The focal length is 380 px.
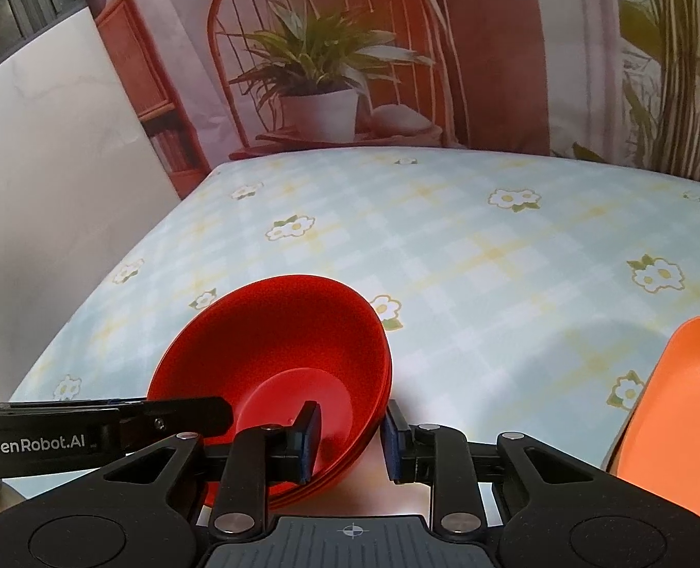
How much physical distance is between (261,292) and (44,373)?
30.1 cm

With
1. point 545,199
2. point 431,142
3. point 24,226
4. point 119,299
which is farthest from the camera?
point 24,226

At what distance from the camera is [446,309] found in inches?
9.41

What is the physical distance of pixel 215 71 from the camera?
23.29 inches

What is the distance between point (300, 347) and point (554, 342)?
14.2 cm

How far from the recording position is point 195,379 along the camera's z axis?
181mm

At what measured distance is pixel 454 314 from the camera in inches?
9.19

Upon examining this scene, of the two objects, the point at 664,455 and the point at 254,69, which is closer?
the point at 664,455

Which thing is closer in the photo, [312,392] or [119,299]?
[312,392]

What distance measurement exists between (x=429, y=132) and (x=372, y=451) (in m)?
0.462

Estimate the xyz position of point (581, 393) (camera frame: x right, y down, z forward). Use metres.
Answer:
(0.121, 0.055, 0.172)

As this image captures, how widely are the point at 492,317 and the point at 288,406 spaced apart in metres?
0.130

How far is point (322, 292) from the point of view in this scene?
18.1cm

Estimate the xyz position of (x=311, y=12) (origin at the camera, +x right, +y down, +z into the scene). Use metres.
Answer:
(-0.053, -0.384, 0.445)

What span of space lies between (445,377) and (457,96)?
399 millimetres

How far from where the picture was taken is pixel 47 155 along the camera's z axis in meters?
0.725

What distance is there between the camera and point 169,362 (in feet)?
0.570

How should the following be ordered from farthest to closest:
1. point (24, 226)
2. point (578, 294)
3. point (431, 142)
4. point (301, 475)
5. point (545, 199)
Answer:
point (24, 226) > point (431, 142) > point (545, 199) > point (578, 294) > point (301, 475)

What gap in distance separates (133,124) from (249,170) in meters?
0.586

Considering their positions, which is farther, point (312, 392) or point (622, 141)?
point (622, 141)

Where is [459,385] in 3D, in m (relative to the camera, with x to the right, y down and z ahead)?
(0.058, 0.054, 0.197)

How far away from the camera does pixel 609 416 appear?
157mm

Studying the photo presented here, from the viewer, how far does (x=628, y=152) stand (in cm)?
37.1
